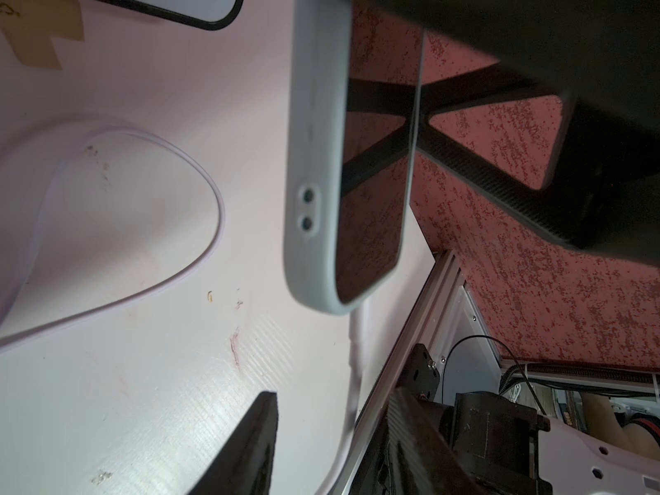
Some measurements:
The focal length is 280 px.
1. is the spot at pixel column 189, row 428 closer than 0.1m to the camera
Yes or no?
no
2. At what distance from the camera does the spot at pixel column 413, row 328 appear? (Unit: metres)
I'd say 0.411m.
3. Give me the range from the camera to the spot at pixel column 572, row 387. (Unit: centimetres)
51.5cm, roughly.
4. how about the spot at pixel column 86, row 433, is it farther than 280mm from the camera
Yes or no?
no
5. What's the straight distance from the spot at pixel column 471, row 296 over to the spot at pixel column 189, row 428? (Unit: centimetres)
Best guess: 53.4cm.
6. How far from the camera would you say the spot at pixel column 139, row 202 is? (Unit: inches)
Close to 8.0in.
